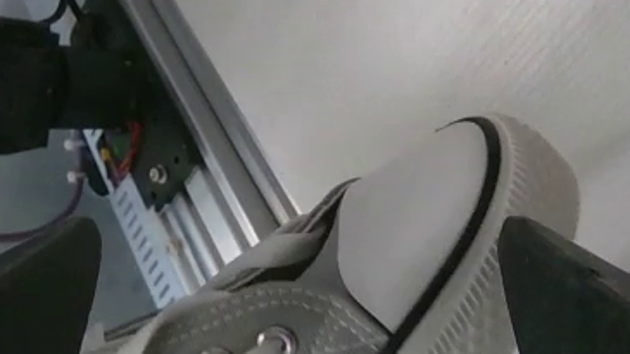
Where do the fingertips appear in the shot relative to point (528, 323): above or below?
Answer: above
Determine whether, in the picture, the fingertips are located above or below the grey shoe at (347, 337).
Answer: above
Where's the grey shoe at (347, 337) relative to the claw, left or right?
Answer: right
